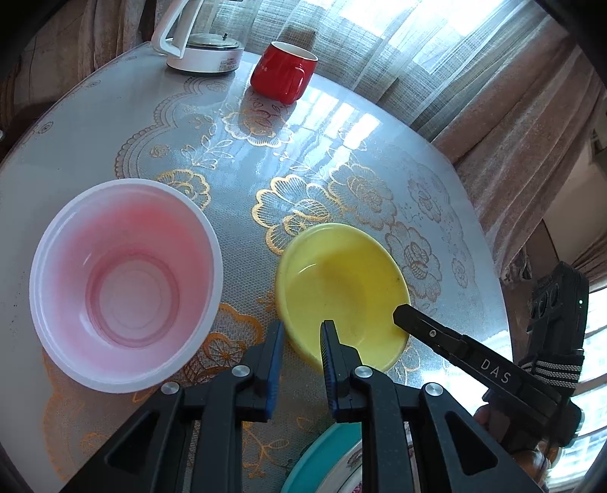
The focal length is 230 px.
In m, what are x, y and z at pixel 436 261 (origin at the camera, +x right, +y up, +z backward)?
(0.197, 0.004, -0.298)

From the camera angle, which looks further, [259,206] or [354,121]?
[354,121]

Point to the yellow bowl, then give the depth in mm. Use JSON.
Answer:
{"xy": [342, 291], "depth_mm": 191}

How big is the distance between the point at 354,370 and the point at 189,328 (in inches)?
3.08

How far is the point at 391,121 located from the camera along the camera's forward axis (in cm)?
48.1

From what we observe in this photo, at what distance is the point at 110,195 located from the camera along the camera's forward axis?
0.315 feet

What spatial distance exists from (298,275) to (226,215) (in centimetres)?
7.7

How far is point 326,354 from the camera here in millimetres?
88

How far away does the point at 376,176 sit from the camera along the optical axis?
1.023 ft

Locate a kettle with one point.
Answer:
(201, 49)

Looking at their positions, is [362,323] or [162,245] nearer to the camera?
[162,245]

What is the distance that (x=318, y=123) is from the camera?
30.6 centimetres

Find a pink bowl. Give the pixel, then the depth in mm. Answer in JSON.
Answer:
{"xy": [125, 280], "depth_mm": 124}

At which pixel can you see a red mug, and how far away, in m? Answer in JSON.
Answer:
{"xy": [284, 74], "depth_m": 0.240}

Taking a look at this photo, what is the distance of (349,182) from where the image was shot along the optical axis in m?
0.273

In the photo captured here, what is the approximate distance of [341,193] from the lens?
25.6cm

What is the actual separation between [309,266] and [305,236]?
0.038 meters

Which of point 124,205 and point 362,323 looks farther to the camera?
point 362,323

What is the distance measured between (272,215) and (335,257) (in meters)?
0.067

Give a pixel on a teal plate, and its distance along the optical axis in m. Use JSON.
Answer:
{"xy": [322, 459], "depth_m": 0.112}

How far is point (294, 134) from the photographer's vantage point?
0.881 feet

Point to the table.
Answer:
[95,143]

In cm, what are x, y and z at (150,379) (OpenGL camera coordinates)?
(-6.4, -4.8, -7.3)
